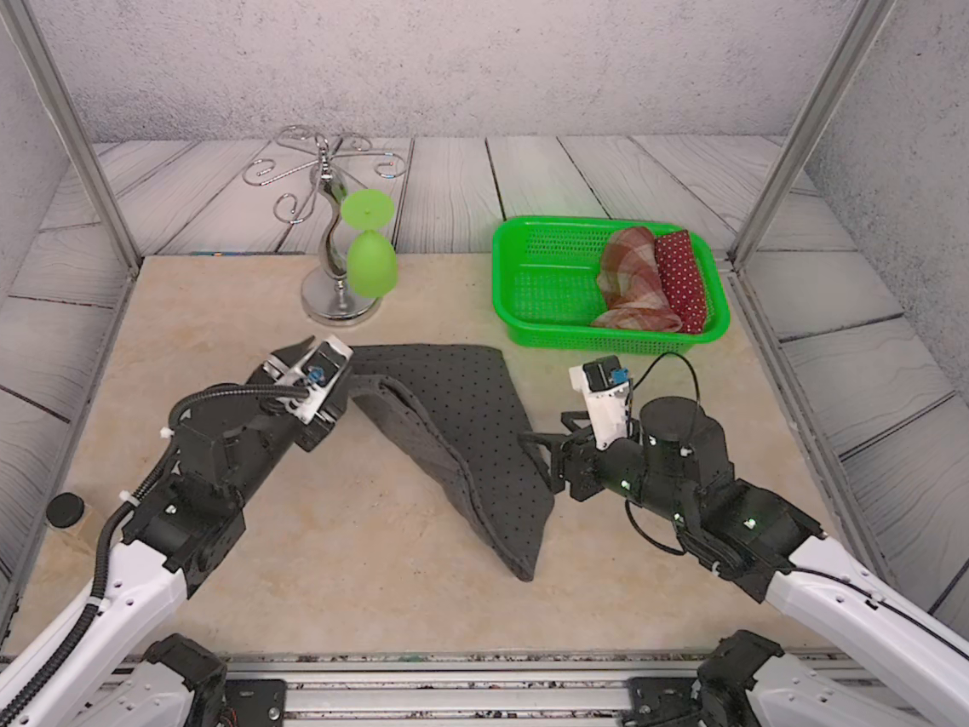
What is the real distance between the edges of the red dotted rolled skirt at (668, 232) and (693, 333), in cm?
20.7
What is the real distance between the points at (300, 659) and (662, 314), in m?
0.714
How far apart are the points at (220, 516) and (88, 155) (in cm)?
76.7
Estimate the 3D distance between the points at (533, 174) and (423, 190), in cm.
19.6
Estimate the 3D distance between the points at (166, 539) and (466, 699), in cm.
44.7
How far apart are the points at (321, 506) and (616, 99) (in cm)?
77.6
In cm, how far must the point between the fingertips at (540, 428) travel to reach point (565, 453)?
9.5
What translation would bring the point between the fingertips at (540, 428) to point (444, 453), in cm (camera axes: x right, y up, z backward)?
-11.3, -3.4, -1.9
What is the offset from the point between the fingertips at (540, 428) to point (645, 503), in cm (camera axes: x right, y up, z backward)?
7.5, -4.7, 13.5
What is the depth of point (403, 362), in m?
1.051
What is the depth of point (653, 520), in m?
0.906
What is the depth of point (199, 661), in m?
0.666
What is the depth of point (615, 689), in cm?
77.7
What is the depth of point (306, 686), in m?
0.780
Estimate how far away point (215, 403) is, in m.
0.563
